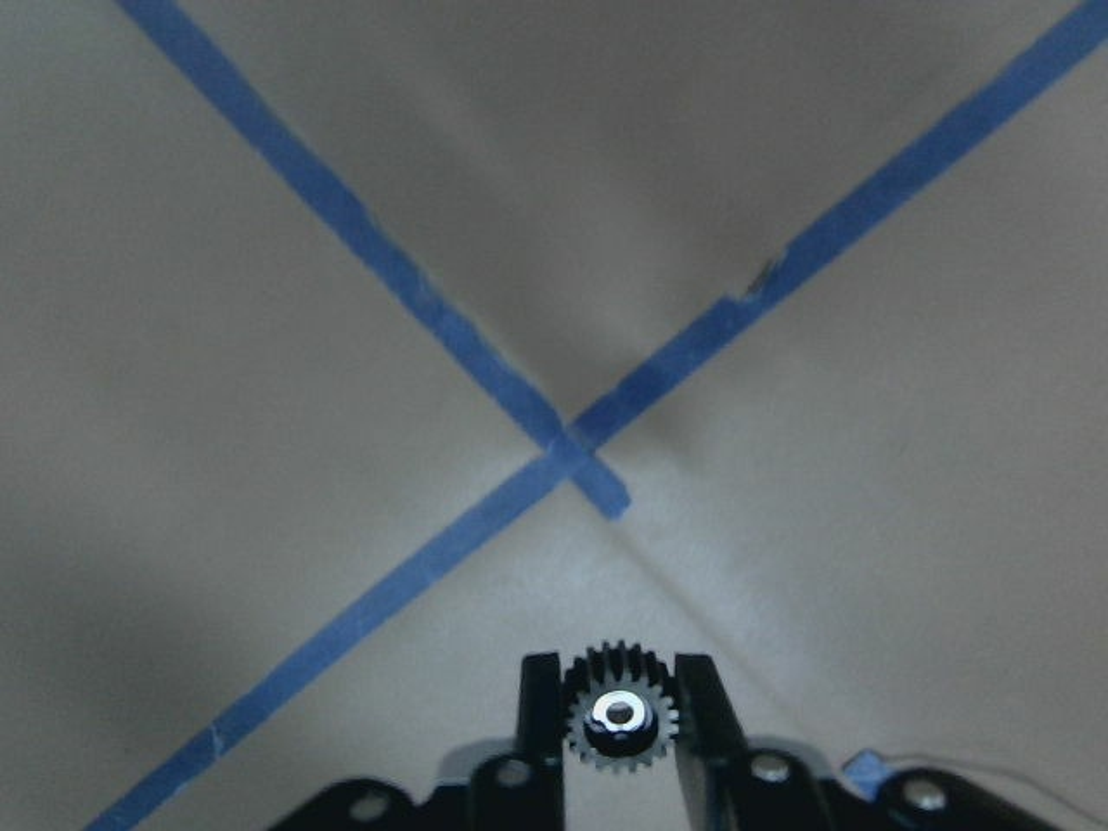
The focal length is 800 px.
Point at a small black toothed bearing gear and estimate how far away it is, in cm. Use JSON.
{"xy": [620, 717], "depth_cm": 14.7}
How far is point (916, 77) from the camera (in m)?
0.162
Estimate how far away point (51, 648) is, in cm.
21.0
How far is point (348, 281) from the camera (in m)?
0.178
